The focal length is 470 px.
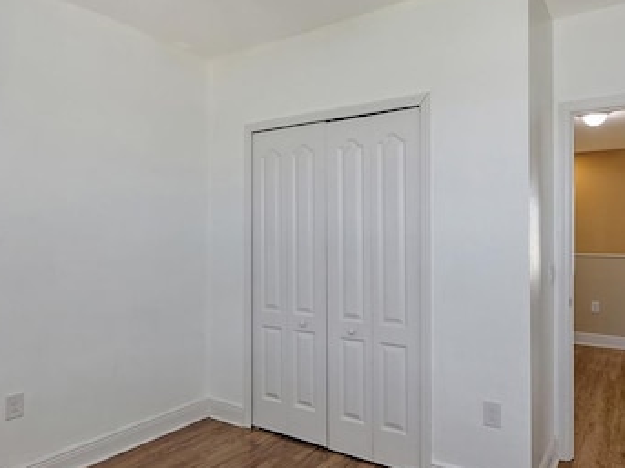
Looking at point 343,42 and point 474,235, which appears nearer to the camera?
point 474,235

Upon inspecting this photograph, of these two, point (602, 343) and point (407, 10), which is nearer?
point (407, 10)

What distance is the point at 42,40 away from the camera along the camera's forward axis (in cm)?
258

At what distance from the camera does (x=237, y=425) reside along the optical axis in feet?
11.1

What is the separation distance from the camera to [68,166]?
2.69m

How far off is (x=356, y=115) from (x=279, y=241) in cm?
98

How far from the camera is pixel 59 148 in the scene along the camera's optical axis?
104 inches

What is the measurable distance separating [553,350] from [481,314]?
767mm

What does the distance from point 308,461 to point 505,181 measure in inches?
77.6

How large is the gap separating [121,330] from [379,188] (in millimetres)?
1838

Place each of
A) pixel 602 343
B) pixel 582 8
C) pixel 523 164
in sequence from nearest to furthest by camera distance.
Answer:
pixel 523 164
pixel 582 8
pixel 602 343

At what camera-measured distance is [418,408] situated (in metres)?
2.65

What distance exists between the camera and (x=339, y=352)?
2.99m

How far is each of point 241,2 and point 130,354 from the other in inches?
88.3

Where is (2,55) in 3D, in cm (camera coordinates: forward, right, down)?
(241, -159, -91)

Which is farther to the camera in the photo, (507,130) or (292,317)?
(292,317)

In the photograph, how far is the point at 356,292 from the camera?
2.92 metres

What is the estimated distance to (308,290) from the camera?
3134 mm

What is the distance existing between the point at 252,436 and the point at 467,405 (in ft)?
4.93

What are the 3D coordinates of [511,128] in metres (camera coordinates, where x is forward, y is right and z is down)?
(2.39, 0.98, -0.52)

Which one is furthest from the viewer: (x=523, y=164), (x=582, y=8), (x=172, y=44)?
(x=172, y=44)

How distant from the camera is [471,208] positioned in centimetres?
250

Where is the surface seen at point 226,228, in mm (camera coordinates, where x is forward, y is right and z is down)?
(3519, -644, -36)
